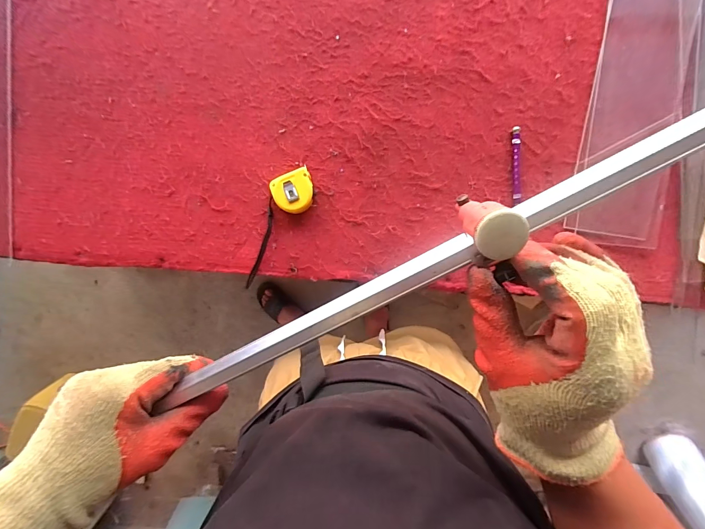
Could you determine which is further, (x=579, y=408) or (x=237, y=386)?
(x=237, y=386)

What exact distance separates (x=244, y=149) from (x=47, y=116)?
0.364 m

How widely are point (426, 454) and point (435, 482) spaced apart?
22 mm

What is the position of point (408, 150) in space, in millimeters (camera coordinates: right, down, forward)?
(95, -194, 570)

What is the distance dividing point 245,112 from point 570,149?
0.554 meters

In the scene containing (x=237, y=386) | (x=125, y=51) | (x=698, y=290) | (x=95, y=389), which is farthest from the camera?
(x=237, y=386)

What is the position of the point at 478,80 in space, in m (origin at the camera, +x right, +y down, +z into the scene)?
(0.209, -0.304, 0.557)

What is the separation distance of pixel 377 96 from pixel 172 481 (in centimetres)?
175.2

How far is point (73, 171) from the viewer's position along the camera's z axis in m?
0.594

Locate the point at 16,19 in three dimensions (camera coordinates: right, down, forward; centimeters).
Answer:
(-60.4, -43.9, 60.2)

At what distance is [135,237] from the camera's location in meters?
0.594

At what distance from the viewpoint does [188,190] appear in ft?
1.926

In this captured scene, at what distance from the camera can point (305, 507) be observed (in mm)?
244

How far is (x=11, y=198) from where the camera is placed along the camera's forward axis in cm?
60.3

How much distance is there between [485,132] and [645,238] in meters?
0.309

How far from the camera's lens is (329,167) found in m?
0.577

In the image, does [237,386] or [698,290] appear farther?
[237,386]

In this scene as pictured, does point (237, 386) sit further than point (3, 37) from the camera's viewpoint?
Yes

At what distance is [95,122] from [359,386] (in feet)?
2.128

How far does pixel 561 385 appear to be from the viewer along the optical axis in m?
0.204

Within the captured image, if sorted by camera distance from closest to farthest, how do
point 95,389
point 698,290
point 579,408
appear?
point 579,408 < point 95,389 < point 698,290

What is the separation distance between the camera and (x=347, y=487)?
255mm

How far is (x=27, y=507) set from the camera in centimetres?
23.4
